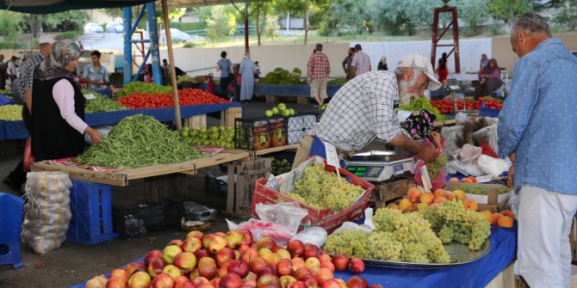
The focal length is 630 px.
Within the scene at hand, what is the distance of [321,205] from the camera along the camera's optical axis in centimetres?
362

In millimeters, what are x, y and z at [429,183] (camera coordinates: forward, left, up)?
(4191, -933, -263)

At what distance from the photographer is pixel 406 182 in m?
4.37

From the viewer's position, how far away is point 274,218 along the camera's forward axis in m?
3.37

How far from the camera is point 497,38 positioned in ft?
88.3

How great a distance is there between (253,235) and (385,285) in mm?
704

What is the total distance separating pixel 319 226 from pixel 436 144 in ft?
6.97

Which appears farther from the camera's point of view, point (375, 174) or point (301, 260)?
point (375, 174)

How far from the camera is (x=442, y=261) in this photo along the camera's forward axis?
2.90m

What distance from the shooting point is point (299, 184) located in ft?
12.6

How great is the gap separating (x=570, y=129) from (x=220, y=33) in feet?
160

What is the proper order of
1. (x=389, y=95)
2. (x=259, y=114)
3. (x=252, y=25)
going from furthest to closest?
1. (x=252, y=25)
2. (x=259, y=114)
3. (x=389, y=95)

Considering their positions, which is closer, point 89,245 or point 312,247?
point 312,247

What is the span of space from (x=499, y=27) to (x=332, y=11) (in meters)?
11.7

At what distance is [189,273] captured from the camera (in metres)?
2.63

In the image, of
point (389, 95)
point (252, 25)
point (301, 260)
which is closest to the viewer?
point (301, 260)

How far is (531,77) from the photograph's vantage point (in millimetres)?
3441

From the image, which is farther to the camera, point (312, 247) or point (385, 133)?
point (385, 133)

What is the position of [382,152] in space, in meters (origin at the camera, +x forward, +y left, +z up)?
(4.50, -0.67, -0.06)

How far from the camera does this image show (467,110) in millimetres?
9586

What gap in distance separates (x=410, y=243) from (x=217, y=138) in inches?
190

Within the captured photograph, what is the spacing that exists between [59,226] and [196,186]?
2.96m

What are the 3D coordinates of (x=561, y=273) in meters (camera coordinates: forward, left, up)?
(3.50, -1.51, -0.72)
